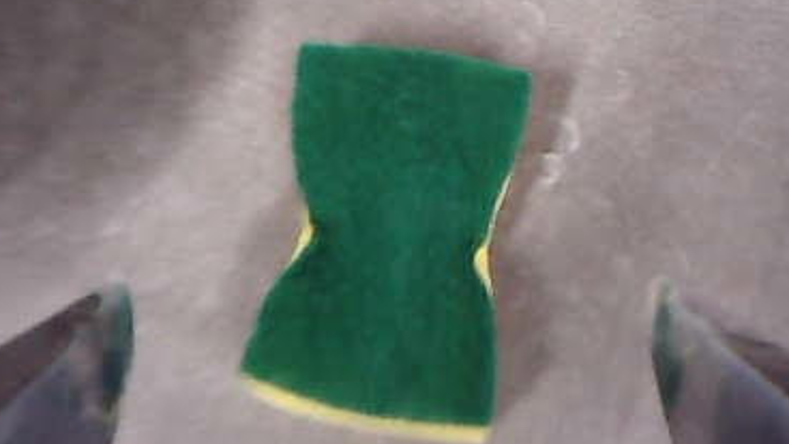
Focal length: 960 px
Operator: If I want the fingers aimed exactly at the sponge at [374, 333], how do I shift them without going forward? No need to be exact. Reply in plain English.
Robot: Move 5 mm to the left and 70 mm down to align with the sponge.
Operator: How far does the arm still need to advance before the fingertips are even with the sponge? No need to be exact. Reply in plain English.
Robot: The sponge is 99 mm ahead.
